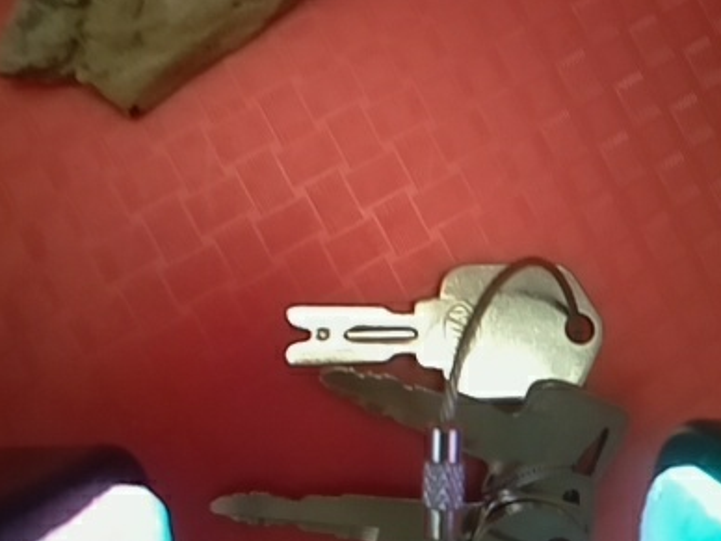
Input: Please tell me the depth of the silver keys at (467, 501) as seen from the camera.
Output: ~3.8 inches
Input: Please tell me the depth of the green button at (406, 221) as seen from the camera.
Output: not found
